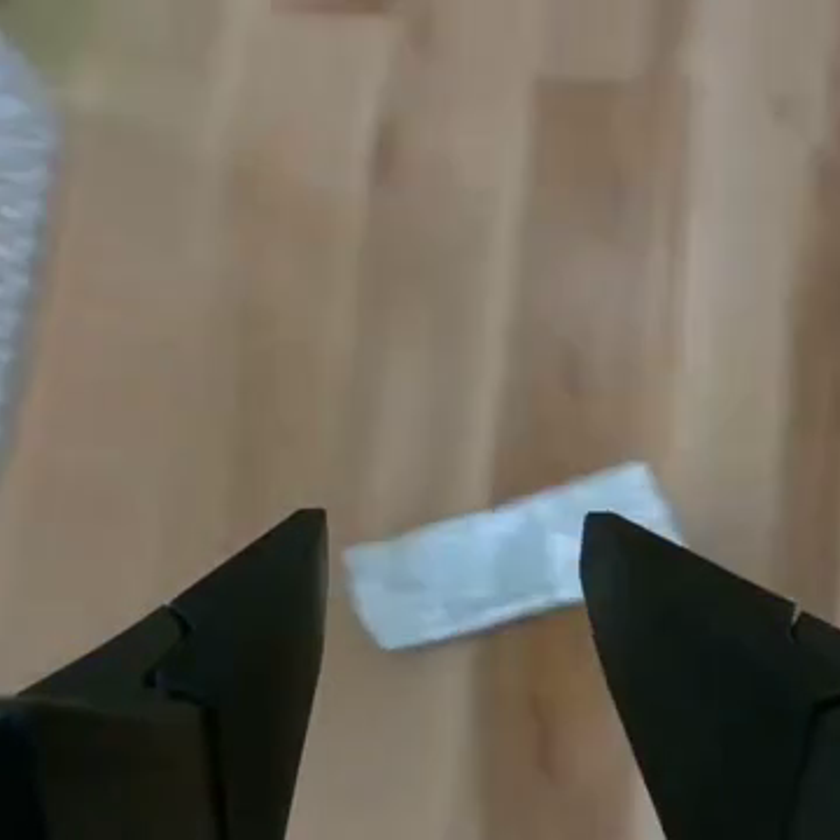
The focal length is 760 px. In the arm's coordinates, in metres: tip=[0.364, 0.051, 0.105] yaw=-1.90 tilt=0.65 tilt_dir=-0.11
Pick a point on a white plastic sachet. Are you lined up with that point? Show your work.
White plastic sachet: pixel (472, 572)
Spot straight below the gripper: (485, 596)
Error right in the picture ≈ -0.003 m
Error up in the picture ≈ 0.006 m
Picture right, in the arm's axes = (cos(yaw), sin(yaw)) = (cos(-1.90), sin(-1.90)) = (-0.323, -0.946)
Picture up, in the arm's axes = (-sin(yaw), cos(yaw)) = (0.946, -0.323)
Move = error right × picture right + error up × picture up = -0.003 × (-0.323, -0.946) + 0.006 × (0.946, -0.323) = (0.007, 0.001) m
Target = tip + move = (0.364, 0.051) + (0.007, 0.001) = (0.371, 0.052) m
Length of the move = √(0.007² + 0.001²) = 0.007 m
Lined up (within 0.02 m)? 0.007 < 0.02, so yes
